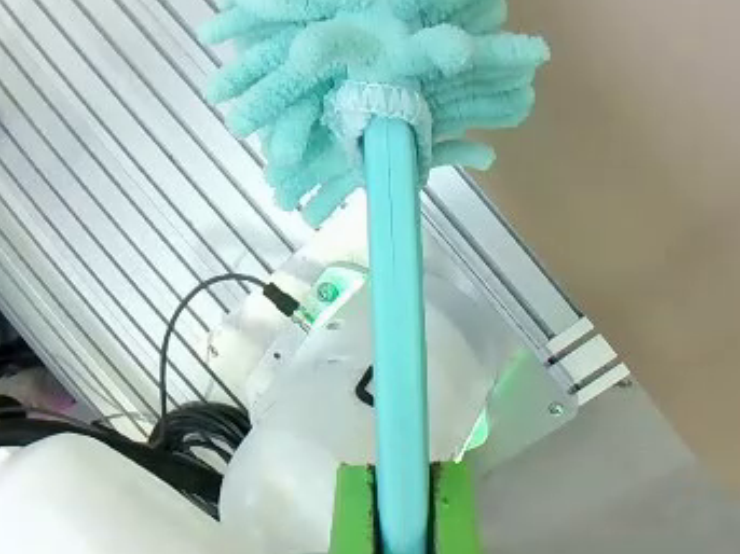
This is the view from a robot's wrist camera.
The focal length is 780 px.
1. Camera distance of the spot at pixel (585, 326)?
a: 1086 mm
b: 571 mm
b
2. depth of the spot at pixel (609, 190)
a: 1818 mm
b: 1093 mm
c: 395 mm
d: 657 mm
c
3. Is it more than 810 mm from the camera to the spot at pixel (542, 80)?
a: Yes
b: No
b
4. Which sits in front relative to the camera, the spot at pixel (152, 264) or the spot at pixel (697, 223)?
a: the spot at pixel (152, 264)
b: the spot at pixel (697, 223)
b
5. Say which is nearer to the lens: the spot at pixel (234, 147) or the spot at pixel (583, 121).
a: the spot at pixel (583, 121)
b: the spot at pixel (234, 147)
a
